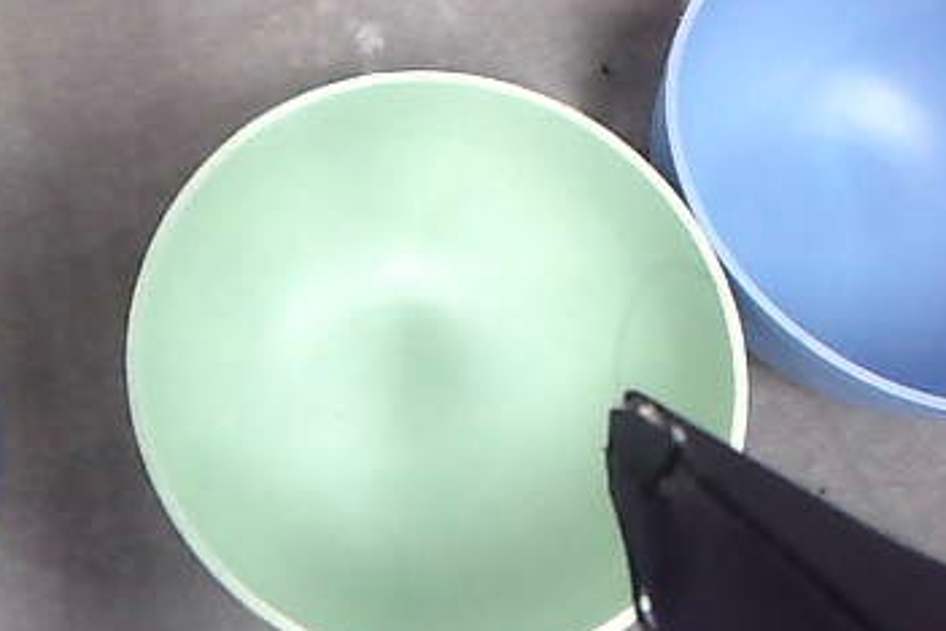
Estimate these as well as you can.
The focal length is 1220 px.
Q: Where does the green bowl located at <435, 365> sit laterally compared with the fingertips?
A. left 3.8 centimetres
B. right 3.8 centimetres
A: B
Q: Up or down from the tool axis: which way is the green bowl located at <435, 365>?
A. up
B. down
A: B
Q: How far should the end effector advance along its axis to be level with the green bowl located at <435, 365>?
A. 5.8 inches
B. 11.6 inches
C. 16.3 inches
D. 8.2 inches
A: D
